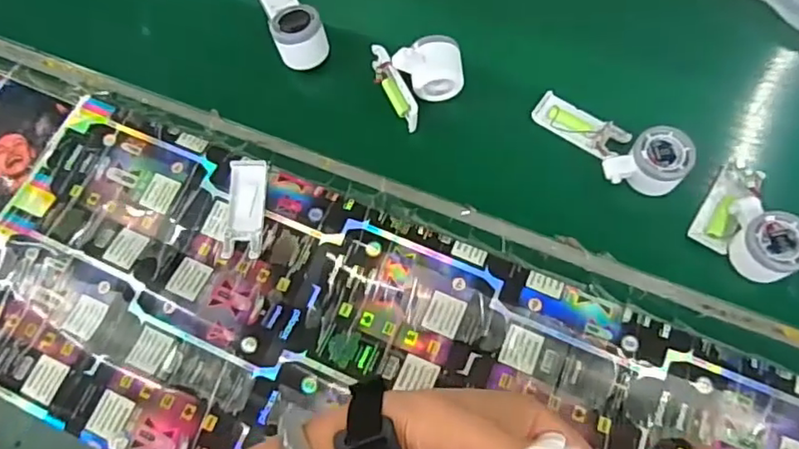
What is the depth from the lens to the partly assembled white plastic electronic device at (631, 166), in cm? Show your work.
Edges: (531, 116), (694, 165)
Real span across the line of sight: about 18.6 cm
Span in pixels = sqrt((694 - 531)^2 + (165 - 116)^2) = 170 px
Focal length: about 590 px
Depth = focal length * real span / span in pixels = 590 * 18.6 / 170 = 64.6 cm
